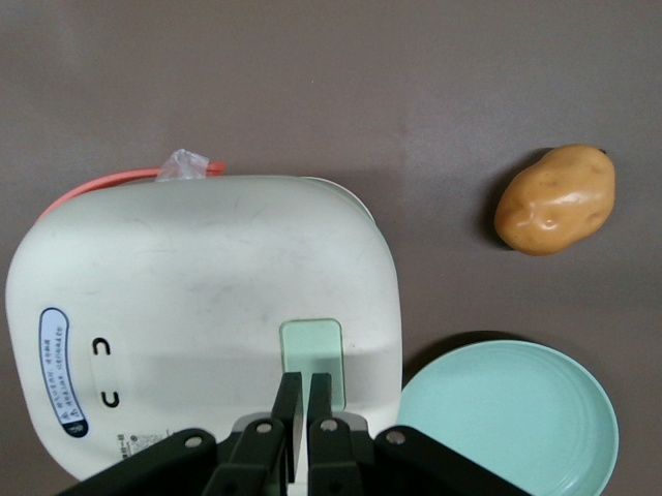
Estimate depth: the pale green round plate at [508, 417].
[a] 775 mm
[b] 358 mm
b
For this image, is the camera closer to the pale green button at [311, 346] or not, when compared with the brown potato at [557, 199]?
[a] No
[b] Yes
b
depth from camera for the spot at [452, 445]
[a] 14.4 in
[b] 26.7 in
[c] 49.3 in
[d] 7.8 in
a
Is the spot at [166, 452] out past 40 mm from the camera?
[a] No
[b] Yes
b
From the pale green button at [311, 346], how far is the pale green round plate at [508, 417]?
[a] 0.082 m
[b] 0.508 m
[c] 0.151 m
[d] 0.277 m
d
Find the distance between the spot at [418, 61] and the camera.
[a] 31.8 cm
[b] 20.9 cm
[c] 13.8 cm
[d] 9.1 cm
a
